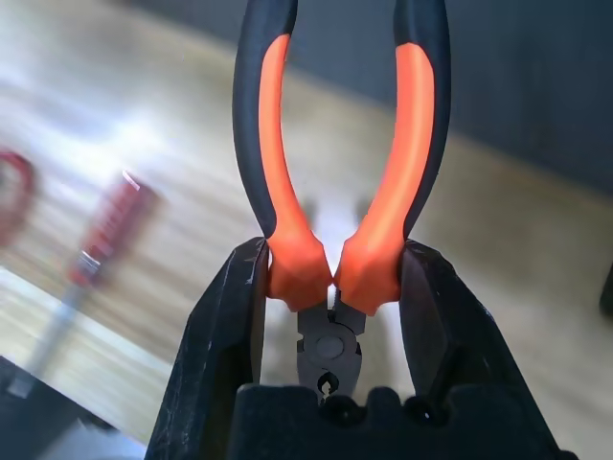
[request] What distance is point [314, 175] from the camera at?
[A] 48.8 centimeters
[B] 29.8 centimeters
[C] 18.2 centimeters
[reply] B
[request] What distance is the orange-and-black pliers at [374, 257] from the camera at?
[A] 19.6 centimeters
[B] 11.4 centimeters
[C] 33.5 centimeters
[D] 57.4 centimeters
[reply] B
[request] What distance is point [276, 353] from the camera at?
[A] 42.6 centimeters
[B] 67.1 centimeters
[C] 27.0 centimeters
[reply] C
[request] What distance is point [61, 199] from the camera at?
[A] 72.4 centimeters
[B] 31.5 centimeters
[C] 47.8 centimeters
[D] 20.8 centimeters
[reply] B
